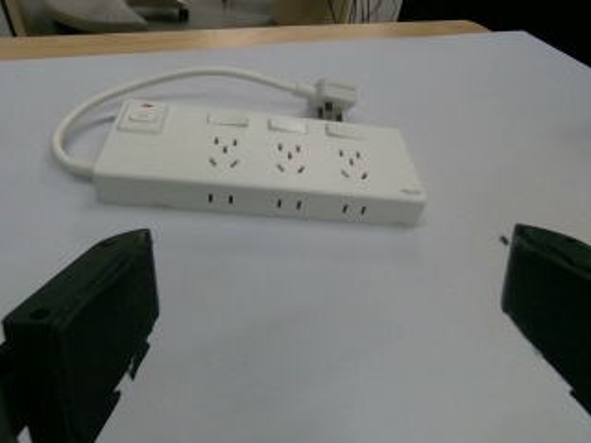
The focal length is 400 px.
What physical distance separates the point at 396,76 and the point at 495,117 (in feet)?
0.380

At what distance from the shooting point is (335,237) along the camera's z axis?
26.3cm

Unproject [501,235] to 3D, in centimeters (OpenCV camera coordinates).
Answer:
(15.0, 1.0, 29.3)

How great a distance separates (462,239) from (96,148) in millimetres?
268

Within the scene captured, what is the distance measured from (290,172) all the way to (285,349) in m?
0.115

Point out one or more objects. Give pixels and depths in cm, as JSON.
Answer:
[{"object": "red switch", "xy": [146, 115], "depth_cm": 27.4}]

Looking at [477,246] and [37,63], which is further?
[37,63]

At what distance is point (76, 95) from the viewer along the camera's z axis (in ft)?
1.065

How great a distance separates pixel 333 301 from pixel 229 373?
71 mm

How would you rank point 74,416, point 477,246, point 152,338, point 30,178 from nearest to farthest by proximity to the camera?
point 74,416 < point 152,338 < point 30,178 < point 477,246

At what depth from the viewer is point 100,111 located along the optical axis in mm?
314

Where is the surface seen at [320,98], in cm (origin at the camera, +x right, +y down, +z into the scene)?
(2.1, -10.3, 33.5)

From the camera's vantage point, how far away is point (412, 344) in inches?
8.55

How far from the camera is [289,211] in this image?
26.4cm

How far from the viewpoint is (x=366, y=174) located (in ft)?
0.907

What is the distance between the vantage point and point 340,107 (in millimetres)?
351

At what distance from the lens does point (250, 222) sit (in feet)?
0.850

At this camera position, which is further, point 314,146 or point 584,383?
point 314,146
